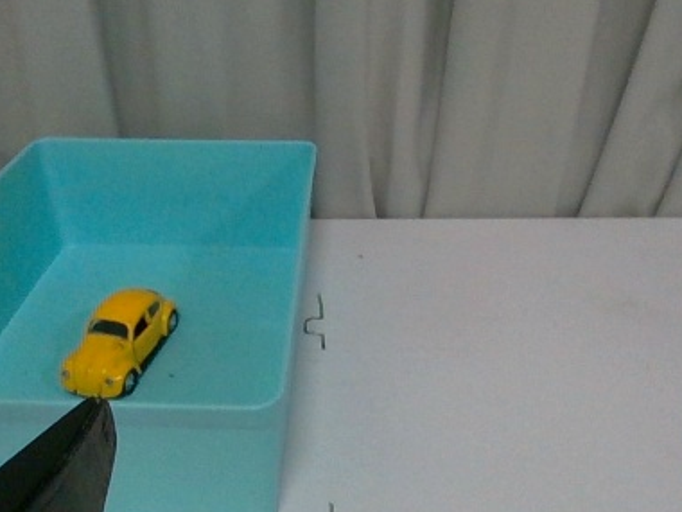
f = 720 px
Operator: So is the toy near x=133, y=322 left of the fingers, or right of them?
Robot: Left for the toy near x=133, y=322.
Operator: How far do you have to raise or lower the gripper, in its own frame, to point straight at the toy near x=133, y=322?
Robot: The gripper should go 201 millimeters down.
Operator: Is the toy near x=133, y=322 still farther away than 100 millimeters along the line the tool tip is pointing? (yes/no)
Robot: yes
